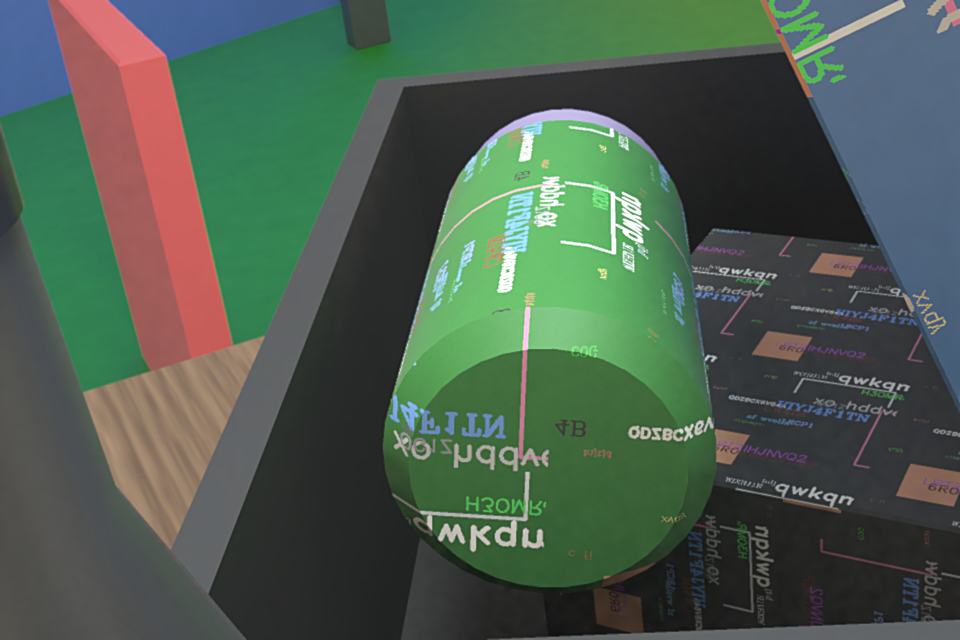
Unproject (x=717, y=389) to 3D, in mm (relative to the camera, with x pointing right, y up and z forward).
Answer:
(62, -18, 364)

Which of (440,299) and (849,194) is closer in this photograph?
(440,299)

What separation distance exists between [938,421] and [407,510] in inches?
5.40

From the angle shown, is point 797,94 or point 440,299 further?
point 797,94

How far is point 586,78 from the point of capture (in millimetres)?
462

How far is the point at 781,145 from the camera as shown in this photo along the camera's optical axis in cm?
46.7

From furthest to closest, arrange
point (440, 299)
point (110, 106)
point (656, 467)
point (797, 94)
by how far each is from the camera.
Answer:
point (110, 106)
point (797, 94)
point (440, 299)
point (656, 467)

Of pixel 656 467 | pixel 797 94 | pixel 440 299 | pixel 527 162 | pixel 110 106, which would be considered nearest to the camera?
pixel 656 467

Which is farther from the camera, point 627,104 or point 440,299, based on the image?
point 627,104

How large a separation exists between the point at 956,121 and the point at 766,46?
0.814ft

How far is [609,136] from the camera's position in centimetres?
36.7

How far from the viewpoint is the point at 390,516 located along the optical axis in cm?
39.4

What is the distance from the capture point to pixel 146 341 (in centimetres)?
208.3

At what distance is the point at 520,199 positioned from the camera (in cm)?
32.3

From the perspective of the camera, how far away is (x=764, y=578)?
0.33 meters

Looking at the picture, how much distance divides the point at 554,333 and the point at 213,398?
0.985 ft

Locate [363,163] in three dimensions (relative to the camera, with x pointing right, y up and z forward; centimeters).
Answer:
(-3.4, 4.6, 40.8)

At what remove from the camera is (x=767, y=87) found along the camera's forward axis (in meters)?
0.46

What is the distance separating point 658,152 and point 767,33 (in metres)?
2.96

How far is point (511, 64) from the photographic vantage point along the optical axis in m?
3.32

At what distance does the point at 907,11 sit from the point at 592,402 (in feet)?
0.32

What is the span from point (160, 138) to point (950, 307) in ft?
4.60

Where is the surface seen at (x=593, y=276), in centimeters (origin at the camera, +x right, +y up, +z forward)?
(2.3, 0.9, 28.3)
